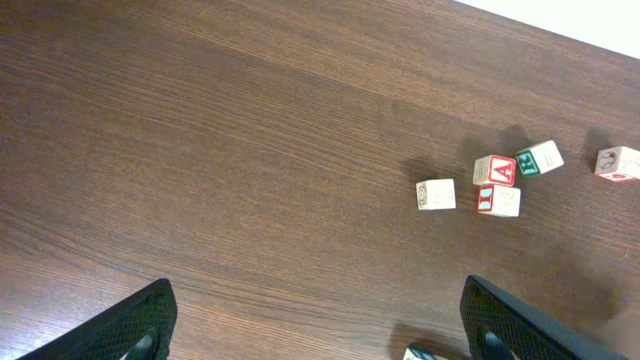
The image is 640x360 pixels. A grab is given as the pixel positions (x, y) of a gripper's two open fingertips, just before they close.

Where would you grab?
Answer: [[412, 217], [447, 174]]

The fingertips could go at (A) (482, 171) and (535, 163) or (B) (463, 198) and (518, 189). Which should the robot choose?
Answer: B

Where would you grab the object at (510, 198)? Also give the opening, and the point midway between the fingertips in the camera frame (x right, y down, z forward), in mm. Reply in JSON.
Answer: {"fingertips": [[459, 179], [521, 188]], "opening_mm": 76, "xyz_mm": [195, 4, 371]}

